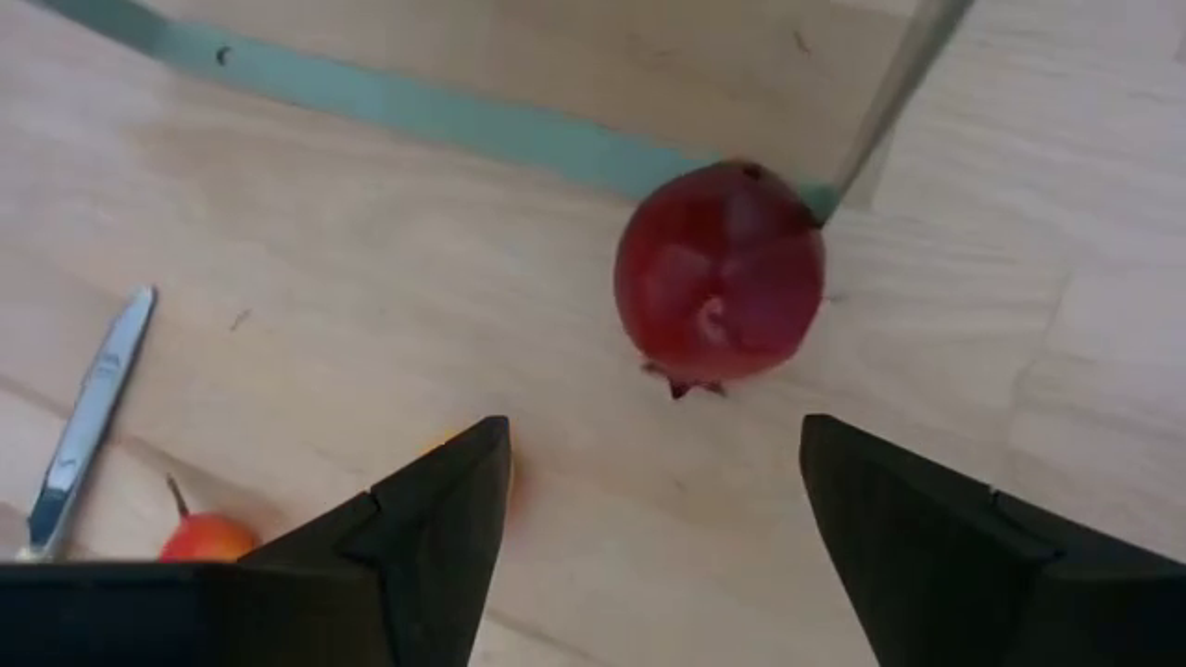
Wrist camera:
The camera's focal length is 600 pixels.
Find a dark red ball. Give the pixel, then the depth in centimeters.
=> 721,280, 11.8 cm
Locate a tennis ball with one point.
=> I can't spot any tennis ball.
